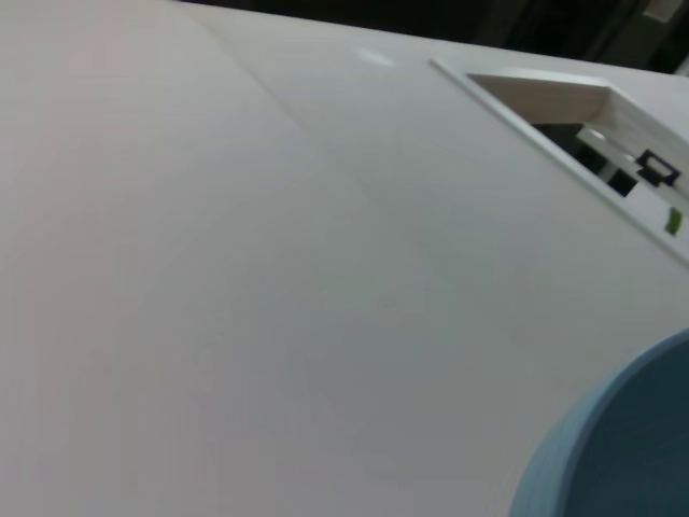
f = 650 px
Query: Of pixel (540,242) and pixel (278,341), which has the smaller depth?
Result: That's pixel (278,341).
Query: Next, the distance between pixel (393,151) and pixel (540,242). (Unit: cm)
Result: approx 27.3 cm
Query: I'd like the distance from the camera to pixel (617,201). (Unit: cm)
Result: The depth is 129.4 cm.
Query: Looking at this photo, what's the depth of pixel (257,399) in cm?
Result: I'd estimate 54.9 cm.
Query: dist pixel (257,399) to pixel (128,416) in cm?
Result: I get 10.5 cm.
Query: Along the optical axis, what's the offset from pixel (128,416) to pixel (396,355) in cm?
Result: Pixel (396,355) is farther by 16.1 cm.
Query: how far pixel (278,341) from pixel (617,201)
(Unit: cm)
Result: They're about 93.2 cm apart.
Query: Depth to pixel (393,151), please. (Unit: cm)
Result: 106.6 cm.
